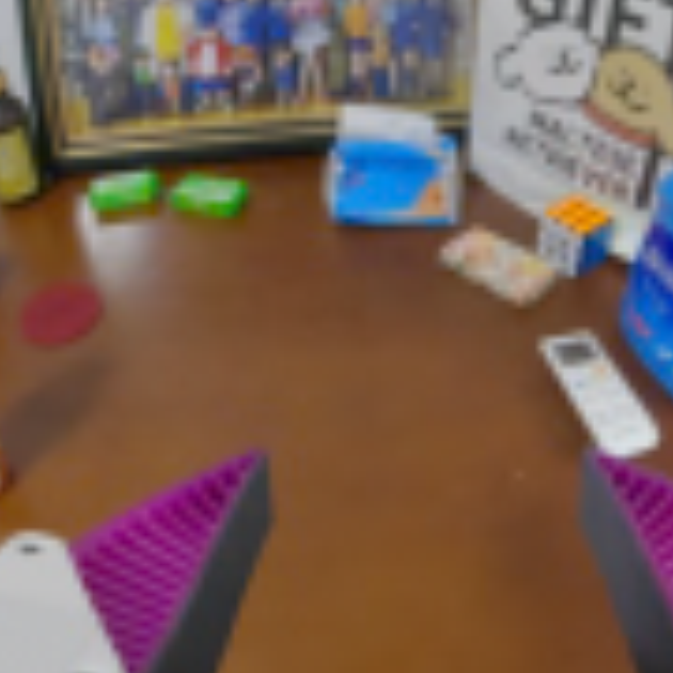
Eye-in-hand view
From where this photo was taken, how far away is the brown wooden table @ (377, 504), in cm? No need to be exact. approx. 45 centimeters
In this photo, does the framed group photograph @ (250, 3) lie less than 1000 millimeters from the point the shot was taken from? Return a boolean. true
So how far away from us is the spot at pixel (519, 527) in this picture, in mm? approx. 428 millimeters
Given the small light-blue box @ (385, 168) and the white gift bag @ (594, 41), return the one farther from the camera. the small light-blue box
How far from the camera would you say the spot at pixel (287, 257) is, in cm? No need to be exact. approx. 67 centimeters
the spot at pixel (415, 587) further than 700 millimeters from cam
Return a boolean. false
